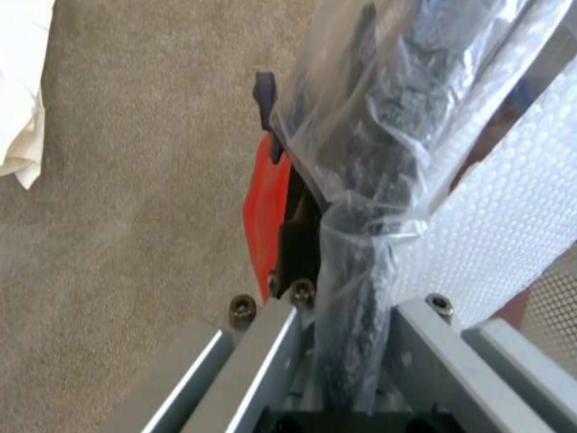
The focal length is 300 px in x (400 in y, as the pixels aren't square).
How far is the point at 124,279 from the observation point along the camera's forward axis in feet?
1.287

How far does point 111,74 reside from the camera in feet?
1.315

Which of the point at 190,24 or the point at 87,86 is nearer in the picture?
the point at 87,86

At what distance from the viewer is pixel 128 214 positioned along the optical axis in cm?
39.7

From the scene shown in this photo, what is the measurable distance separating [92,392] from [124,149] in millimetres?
235

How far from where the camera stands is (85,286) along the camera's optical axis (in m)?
0.374

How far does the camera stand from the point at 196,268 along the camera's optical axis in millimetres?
435

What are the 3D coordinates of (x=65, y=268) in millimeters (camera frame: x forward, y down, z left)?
(366, 48, 273)

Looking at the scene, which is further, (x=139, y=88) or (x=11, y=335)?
(x=139, y=88)

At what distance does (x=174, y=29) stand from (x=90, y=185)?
205 millimetres

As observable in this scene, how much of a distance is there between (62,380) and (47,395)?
0.057 feet

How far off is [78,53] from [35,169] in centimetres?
12.8

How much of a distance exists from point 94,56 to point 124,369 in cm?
30.9

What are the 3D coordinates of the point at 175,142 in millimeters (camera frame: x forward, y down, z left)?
(433, -80, 162)

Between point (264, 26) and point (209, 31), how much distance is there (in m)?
0.096

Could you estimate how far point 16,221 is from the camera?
0.349m

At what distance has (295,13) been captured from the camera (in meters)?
0.535

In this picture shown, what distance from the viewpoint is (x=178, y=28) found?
44.5cm

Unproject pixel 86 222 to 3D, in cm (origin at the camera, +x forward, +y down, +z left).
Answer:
(37.7, 0.6, 25.4)

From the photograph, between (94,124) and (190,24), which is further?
(190,24)

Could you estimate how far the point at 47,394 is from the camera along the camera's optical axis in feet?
1.156
